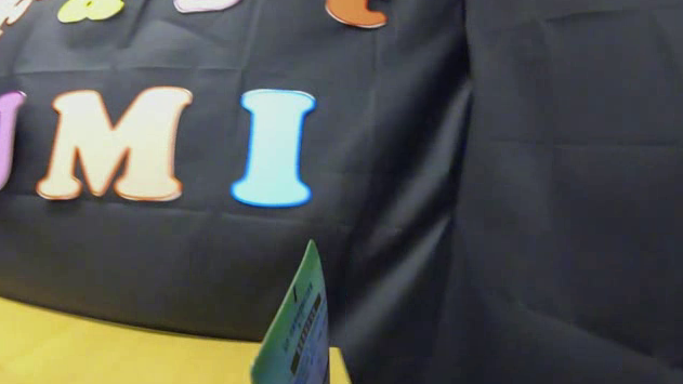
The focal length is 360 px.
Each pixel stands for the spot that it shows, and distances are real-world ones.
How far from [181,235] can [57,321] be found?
38.5 cm

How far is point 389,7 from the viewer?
34.88 inches

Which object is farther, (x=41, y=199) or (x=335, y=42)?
(x=335, y=42)

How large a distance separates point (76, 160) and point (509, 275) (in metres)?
0.995

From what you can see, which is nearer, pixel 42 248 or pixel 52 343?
pixel 52 343

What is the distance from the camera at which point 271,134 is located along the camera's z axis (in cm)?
75.2

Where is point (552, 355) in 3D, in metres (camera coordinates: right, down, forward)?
(0.425, 0.322, 0.506)

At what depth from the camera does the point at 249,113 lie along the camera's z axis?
74.5 centimetres

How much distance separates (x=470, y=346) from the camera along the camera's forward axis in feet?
2.298

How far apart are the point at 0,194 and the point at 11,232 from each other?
112 millimetres

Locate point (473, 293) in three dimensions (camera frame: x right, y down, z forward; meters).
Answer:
(0.321, 0.257, 0.745)

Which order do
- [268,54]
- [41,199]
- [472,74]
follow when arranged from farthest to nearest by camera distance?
[472,74] > [268,54] > [41,199]

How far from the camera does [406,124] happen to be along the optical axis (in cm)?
83.6

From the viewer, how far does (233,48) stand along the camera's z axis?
0.748 m

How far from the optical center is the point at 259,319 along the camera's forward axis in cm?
72.0

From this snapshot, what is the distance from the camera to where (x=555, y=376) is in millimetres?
477

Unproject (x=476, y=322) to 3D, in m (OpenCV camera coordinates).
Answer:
(0.327, 0.326, 0.708)

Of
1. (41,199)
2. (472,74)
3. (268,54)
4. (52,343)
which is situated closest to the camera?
(52,343)

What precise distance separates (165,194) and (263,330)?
42.1 centimetres

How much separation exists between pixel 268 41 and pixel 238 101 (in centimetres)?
20.1

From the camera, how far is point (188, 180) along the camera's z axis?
69.4cm

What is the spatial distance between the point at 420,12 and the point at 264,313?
3.422 feet
